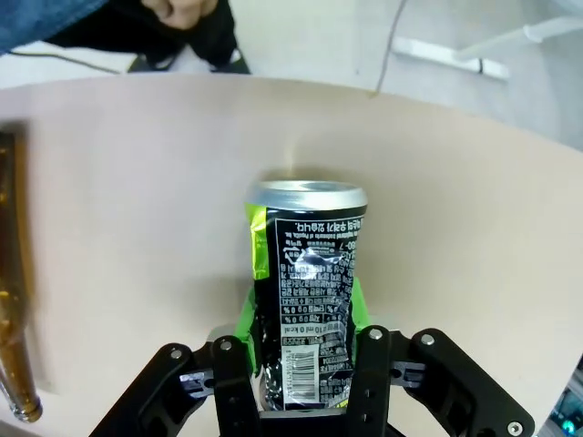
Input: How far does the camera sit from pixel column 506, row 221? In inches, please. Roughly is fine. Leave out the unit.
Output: 7
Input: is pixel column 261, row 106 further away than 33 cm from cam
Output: No.
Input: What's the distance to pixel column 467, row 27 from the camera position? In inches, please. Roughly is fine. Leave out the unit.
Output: 37
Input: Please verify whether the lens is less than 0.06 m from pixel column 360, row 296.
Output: No.
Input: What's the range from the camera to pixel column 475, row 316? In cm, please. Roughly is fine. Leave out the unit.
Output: 19
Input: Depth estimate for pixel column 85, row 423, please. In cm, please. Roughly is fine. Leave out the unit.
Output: 19
